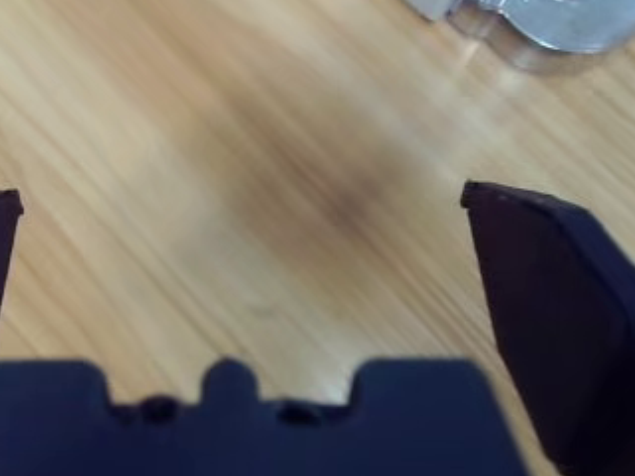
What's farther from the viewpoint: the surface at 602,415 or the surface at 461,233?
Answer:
surface at 461,233
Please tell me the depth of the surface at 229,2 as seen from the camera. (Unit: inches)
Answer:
11.3
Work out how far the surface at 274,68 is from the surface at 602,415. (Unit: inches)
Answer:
9.1
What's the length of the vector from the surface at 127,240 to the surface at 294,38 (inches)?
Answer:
5.0
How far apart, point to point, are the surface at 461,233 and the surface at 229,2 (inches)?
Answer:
6.2
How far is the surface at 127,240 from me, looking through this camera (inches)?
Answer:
10.6
